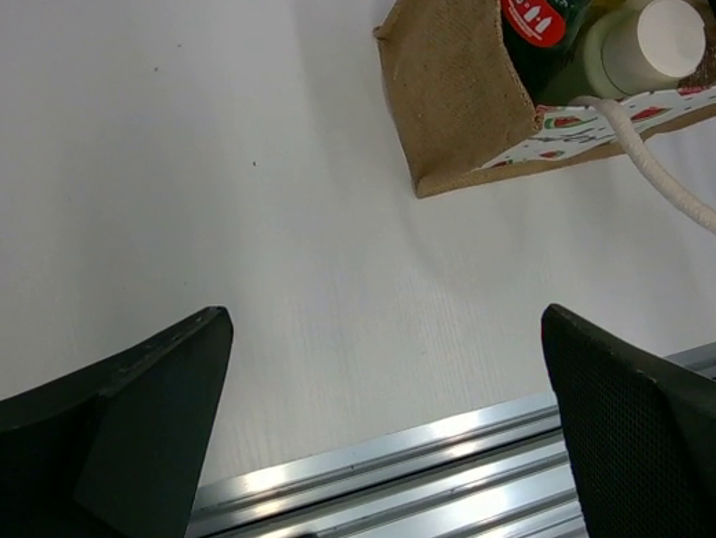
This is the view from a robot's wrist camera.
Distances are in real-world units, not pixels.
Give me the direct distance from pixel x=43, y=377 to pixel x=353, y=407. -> 20.3 centimeters
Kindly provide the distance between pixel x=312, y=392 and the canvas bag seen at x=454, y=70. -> 23.5 centimeters
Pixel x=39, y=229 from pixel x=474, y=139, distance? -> 28.4 centimeters
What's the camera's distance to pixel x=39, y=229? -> 35.0 centimeters
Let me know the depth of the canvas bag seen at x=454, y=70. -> 31.8 centimeters
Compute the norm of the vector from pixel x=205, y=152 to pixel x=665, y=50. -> 29.8 centimeters
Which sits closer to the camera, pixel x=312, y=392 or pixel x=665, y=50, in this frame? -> pixel x=665, y=50
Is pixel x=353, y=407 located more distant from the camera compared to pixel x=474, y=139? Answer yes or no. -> yes
